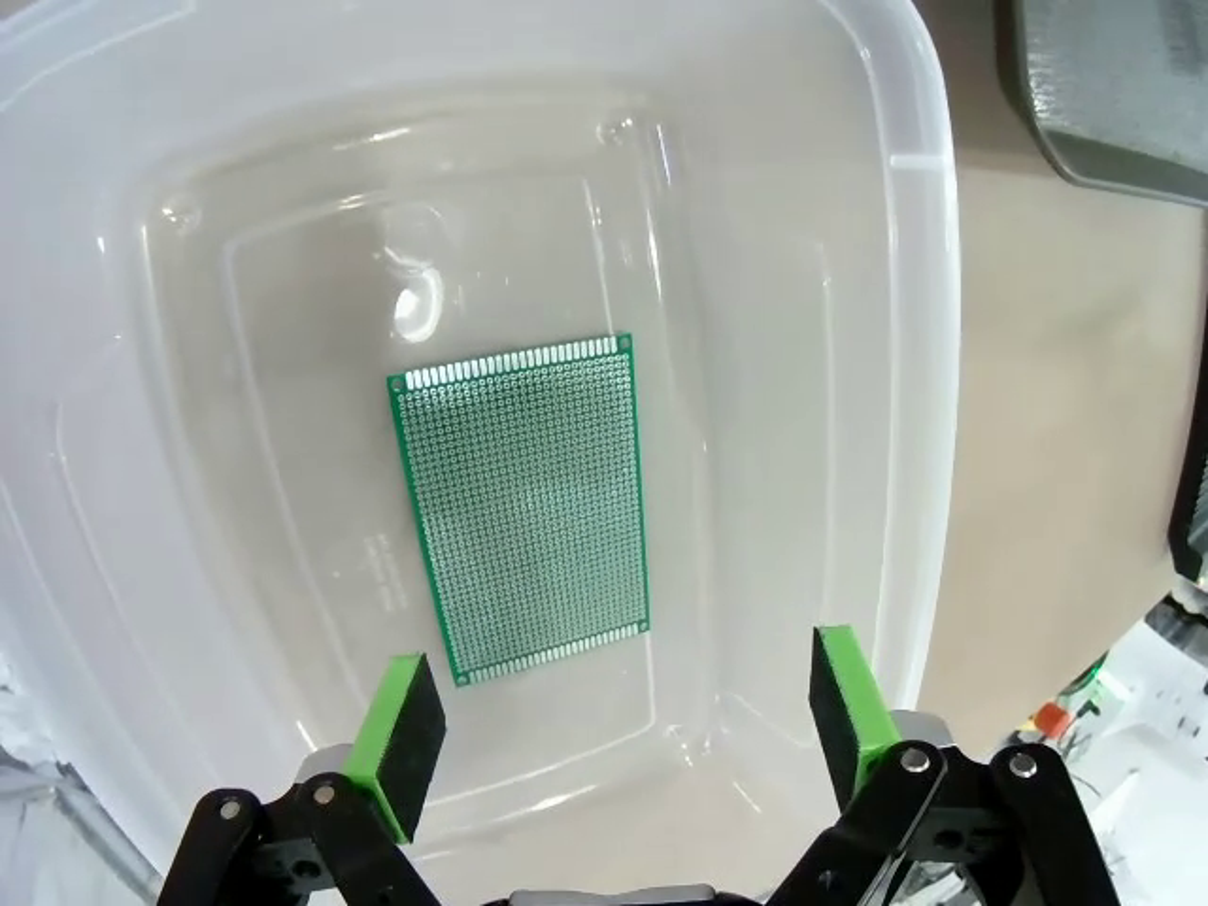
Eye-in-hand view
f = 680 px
Tell me how wide the pale green PCB is.
Answer:
about 7.9 cm
How far back from the lens is the pale green PCB?
Answer:
about 22.5 cm
